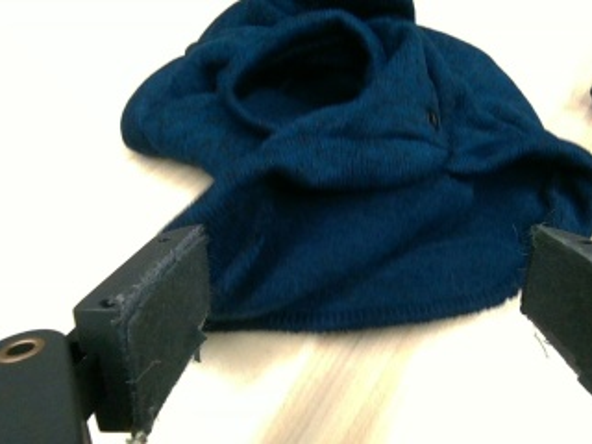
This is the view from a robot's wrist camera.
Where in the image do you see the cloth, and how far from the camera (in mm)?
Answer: (x=356, y=167), 162 millimeters
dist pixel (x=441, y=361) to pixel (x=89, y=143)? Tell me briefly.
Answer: Estimated: 220 millimeters.
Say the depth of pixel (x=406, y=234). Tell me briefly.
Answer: 172 millimeters or so.
